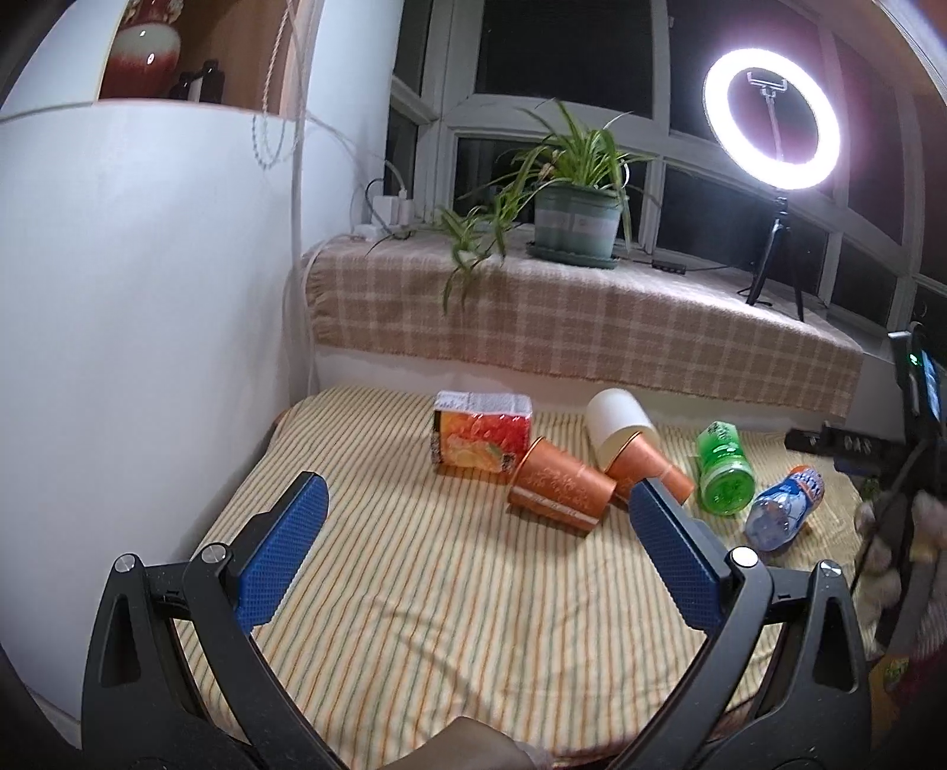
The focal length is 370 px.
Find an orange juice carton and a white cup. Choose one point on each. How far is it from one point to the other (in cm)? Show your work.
Orange juice carton: at (483, 435), depth ≈ 33.9 cm
White cup: at (619, 422), depth ≈ 35.9 cm
Gap in the image plane ≈ 14.4 cm
Depth gap = 35.9 - 33.9 = 2.0 cm
Distance = sqrt(gap in the image plane^2 + depth gap^2) = sqrt(14.4^2 + 2.0^2) = 14.5 cm
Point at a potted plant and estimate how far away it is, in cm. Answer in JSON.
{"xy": [577, 222], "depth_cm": 46.8}
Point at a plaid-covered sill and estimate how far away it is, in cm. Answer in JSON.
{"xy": [592, 320], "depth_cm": 42.7}
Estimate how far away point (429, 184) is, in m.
1.014
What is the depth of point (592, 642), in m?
0.203
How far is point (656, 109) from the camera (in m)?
0.823
